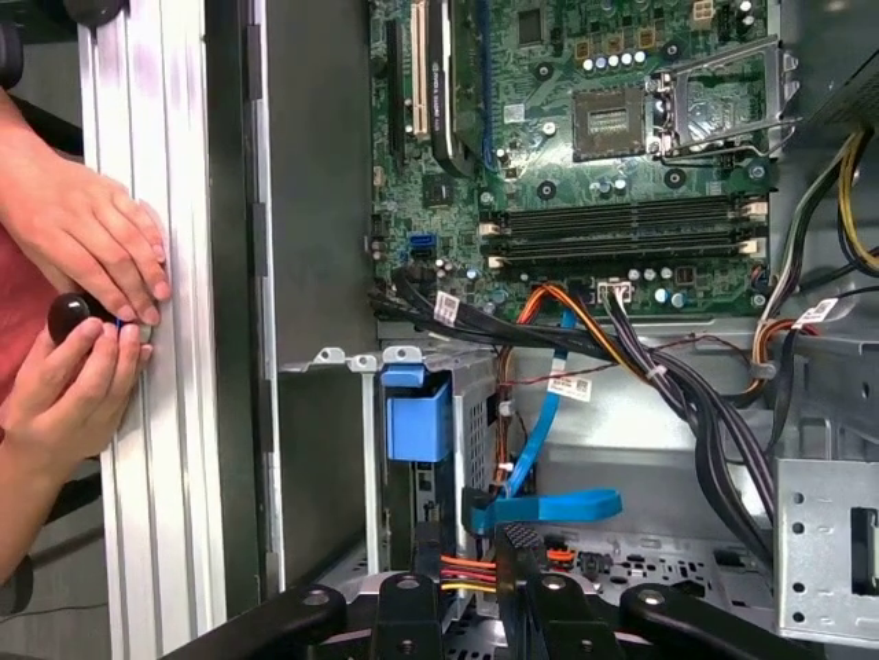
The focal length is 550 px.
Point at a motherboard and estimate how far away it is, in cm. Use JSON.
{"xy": [544, 154], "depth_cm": 34.6}
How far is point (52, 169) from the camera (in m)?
0.459
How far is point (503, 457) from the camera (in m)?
0.300
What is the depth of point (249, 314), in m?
0.233
